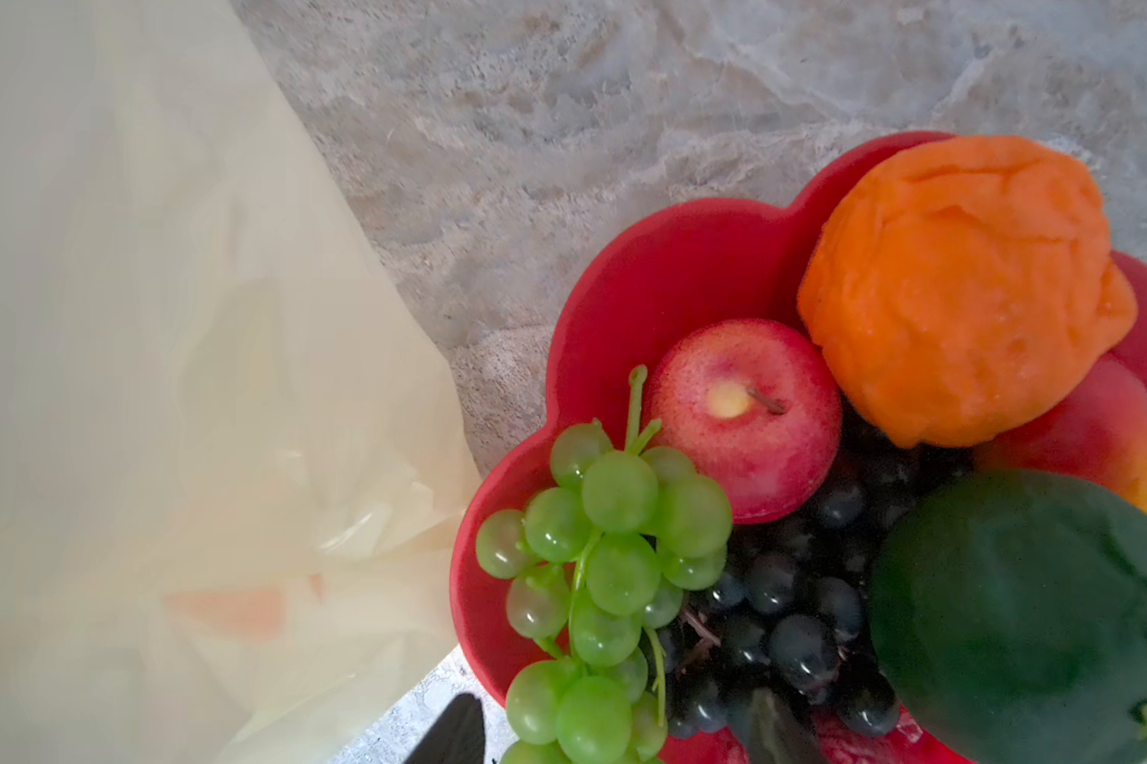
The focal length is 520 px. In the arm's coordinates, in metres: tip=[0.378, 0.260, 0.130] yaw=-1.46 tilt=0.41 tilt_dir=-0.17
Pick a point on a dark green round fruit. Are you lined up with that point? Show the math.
Dark green round fruit: pixel (1056, 632)
Where the gripper would land: (597, 621)
Offset right in the picture ≈ 0.096 m
Offset up in the picture ≈ 0.006 m (measured in the arm's xy plane; from this camera angle, the point appears below the landing spot)
Picture right, in the arm's axes = (cos(yaw), sin(yaw)) = (cos(-1.46), sin(-1.46)) = (0.111, -0.994)
Picture up, in the arm's axes = (-sin(yaw), cos(yaw)) = (0.994, 0.111)
Move = offset right × picture right + offset up × picture up = 0.096 × (0.111, -0.994) + 0.006 × (0.994, 0.111) = (0.017, -0.095) m
New position = tip + move = (0.378, 0.260) + (0.017, -0.095) = (0.395, 0.165) m
Length of the move = √(0.017² + (-0.095)²) = 0.097 m
Lined up (within 0.02 m)? 0.097 ≥ 0.02, so no
